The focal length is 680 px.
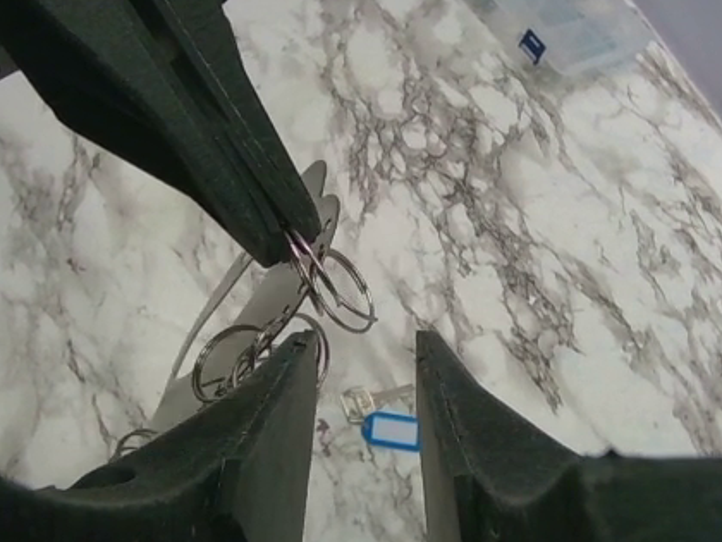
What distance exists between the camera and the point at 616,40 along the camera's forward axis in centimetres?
66.2

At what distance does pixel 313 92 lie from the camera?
1.920 ft

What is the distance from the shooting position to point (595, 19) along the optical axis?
2.187 ft

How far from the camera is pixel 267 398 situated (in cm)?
10.3

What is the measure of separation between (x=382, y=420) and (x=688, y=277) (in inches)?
12.27

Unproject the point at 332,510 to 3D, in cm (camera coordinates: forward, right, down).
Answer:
(41.8, -1.7, 14.7)

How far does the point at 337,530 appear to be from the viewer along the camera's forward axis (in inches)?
16.25

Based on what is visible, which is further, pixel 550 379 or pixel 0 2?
pixel 550 379

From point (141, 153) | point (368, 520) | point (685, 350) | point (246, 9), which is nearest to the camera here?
point (141, 153)

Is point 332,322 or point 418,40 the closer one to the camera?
point 332,322

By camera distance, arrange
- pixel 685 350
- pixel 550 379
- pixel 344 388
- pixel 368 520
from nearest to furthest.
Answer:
pixel 368 520 → pixel 344 388 → pixel 550 379 → pixel 685 350

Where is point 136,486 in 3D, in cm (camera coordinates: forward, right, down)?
(7.0, -2.3, 2.2)

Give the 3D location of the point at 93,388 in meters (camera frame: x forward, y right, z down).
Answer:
(0.425, -0.166, 0.073)

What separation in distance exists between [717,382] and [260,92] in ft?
1.459

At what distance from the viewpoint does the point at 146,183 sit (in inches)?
19.87

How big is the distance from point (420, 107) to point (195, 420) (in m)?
0.540

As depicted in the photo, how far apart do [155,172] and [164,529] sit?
130 mm

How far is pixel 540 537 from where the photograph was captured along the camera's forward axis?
3.9cm

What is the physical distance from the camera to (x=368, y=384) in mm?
463

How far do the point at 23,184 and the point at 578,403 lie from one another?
1.409 feet

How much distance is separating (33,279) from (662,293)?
1.585 feet

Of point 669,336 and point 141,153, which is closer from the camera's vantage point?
point 141,153

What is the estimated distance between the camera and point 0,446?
398 millimetres
